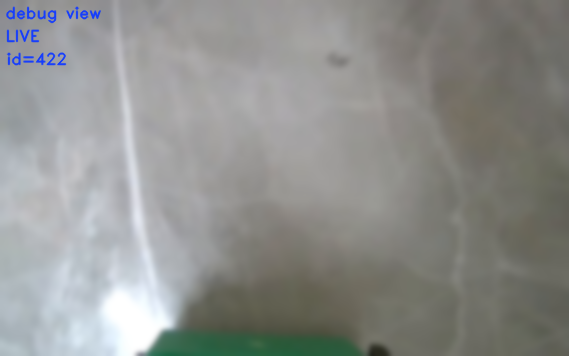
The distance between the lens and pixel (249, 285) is 4.2 inches.
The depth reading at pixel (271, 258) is 4.2 inches.
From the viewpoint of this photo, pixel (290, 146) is 4.4 inches away.
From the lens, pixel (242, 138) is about 4.3 inches away.
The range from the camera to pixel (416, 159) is 4.5 inches.
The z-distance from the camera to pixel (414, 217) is 4.4 inches.
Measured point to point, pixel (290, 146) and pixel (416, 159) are 1.7 inches apart.
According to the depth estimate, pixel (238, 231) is 4.2 inches from the camera.
